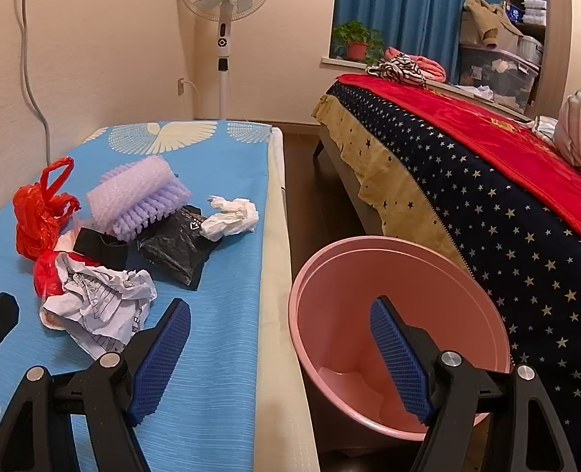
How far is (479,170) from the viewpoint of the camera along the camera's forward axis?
0.308 m

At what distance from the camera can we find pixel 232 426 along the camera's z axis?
14.3 centimetres

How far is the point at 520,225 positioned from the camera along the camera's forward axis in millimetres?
238

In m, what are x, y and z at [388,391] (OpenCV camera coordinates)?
(0.166, 0.260, 0.411)

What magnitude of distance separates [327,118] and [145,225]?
1033 mm

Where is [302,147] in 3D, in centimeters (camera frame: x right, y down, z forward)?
(6.9, -49.7, 156.6)

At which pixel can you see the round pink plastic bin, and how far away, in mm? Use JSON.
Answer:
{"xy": [490, 321], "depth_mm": 266}

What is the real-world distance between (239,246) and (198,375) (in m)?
0.138

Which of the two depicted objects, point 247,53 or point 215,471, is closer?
point 215,471

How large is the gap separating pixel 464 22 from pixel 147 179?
107.32 inches

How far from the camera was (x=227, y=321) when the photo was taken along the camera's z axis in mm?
210

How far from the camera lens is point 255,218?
293 mm

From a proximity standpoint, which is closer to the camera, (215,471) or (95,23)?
(215,471)

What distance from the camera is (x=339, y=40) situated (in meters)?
1.528

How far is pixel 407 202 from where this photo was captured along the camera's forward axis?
0.482 m

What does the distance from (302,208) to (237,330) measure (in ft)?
2.977

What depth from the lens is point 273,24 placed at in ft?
4.133

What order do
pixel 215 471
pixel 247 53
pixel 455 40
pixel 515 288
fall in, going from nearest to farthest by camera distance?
1. pixel 215 471
2. pixel 515 288
3. pixel 247 53
4. pixel 455 40
